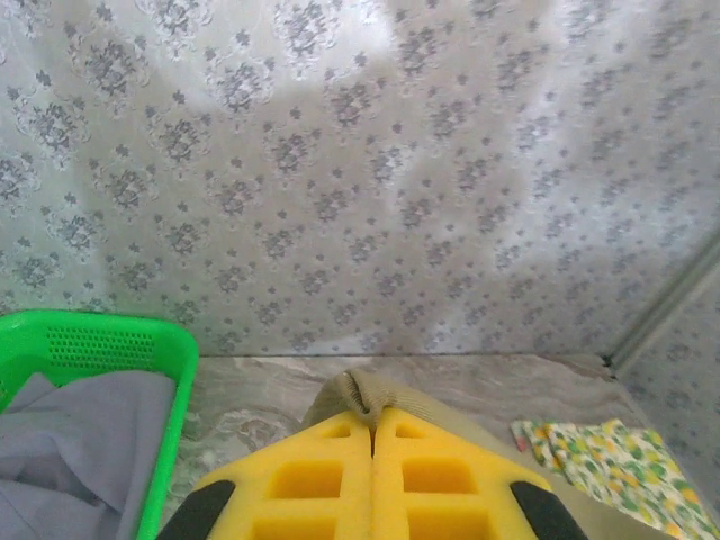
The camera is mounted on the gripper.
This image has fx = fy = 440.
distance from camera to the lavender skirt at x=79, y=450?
47.9 cm from the camera.
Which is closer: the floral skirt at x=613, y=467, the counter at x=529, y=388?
The floral skirt, it seems.
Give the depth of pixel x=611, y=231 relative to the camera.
68.5 cm or so.
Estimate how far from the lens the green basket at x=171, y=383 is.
It's about 57.6 cm away.
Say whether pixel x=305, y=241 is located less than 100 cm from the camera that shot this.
yes
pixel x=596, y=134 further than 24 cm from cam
yes
